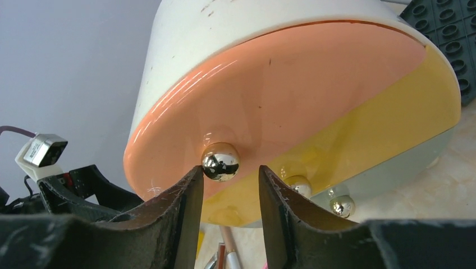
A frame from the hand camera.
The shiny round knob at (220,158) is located 20mm from the end effector's fingertips.
